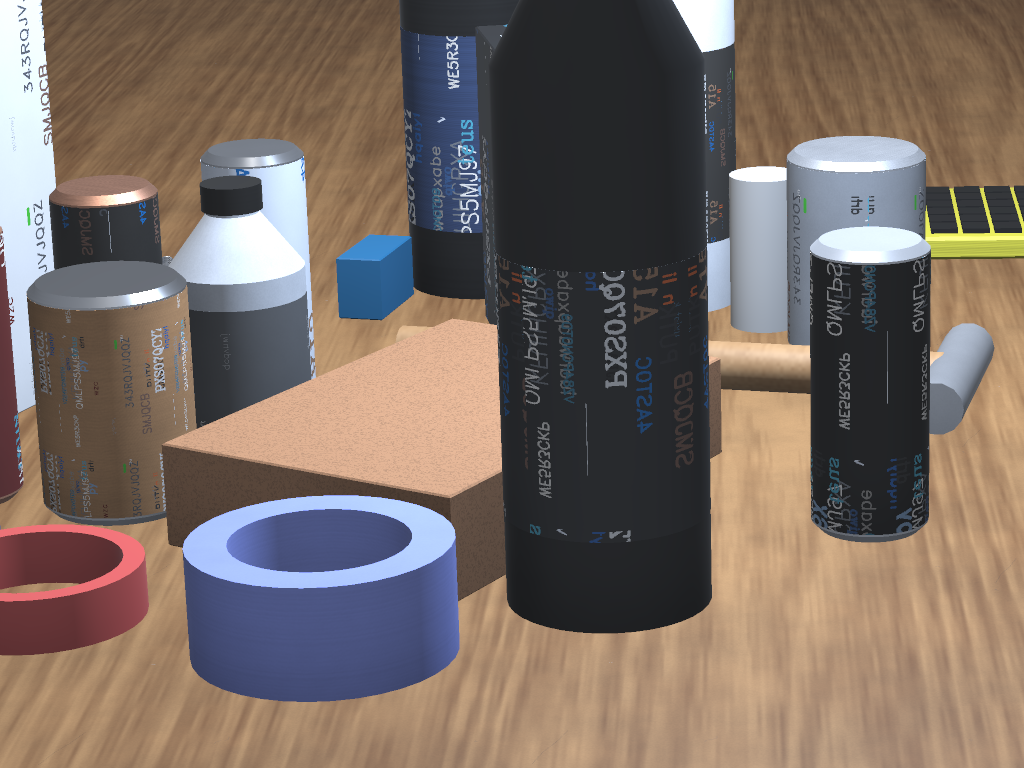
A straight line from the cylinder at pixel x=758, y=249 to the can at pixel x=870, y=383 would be 35 cm long.
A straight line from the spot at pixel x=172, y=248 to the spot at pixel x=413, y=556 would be 73 cm long.
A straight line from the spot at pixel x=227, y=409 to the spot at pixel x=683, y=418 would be 30 cm long.
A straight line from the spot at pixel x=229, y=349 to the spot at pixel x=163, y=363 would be 7 cm long.
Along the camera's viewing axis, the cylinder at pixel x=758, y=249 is 167 cm out.
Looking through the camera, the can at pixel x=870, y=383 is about 133 cm away.
